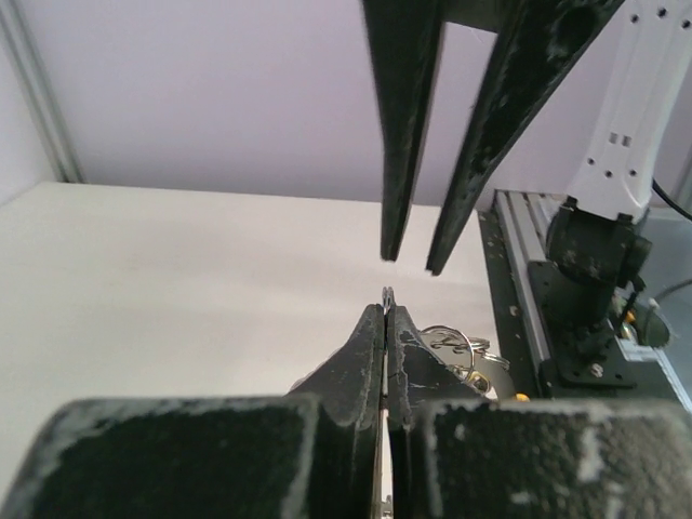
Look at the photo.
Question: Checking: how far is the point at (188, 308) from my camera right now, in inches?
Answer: Looks like 20.8 in.

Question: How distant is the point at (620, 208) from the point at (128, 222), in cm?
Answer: The distance is about 62.1 cm.

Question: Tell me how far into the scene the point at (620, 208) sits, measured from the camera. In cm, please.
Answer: The point at (620, 208) sits about 37.0 cm away.

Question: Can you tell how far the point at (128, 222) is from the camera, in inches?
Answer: It's 27.0 in away.

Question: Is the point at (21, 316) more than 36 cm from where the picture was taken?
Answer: Yep.

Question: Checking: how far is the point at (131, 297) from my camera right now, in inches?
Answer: 21.5 in, roughly.

